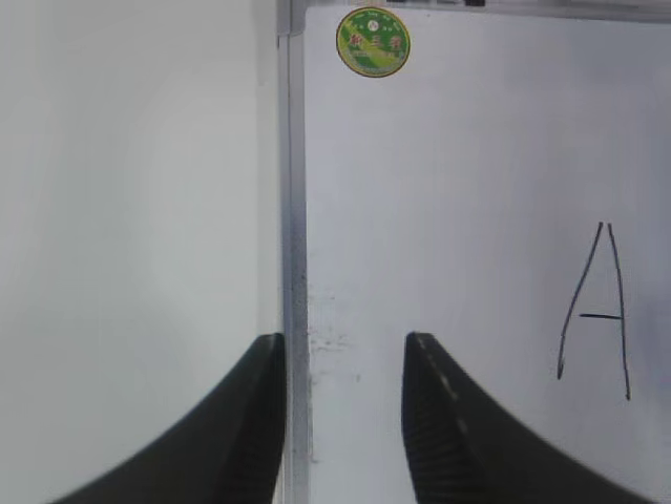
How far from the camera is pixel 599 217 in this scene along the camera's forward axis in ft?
1.25

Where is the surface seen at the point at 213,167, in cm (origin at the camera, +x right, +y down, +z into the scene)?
(-8.3, -5.7, 34.9)

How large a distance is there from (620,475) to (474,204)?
0.21 metres

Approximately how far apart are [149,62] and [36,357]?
205mm

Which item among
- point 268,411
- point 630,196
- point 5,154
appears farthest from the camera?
point 630,196

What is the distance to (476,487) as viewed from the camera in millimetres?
67

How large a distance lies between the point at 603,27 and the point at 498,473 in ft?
1.43

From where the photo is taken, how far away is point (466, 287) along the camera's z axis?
0.36 meters

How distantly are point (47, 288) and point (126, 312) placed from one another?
0.05 metres

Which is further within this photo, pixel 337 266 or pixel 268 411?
pixel 337 266

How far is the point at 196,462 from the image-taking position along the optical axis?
70mm

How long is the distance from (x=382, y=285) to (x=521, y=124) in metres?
0.16

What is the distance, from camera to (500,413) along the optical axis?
0.281 ft

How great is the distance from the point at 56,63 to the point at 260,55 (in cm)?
13.6

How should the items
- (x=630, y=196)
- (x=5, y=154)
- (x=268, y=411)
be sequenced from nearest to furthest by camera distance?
(x=268, y=411), (x=5, y=154), (x=630, y=196)

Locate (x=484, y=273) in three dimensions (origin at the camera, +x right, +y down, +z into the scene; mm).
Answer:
(105, 15, 363)

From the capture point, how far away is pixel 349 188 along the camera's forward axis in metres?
0.36

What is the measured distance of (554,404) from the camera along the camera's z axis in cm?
35.8

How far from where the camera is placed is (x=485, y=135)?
377 mm

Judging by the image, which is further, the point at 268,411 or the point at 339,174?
the point at 339,174

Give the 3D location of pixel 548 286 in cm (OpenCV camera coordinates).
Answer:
(15.1, 2.4, 36.9)

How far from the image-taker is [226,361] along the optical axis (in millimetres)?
334

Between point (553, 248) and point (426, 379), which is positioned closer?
point (426, 379)
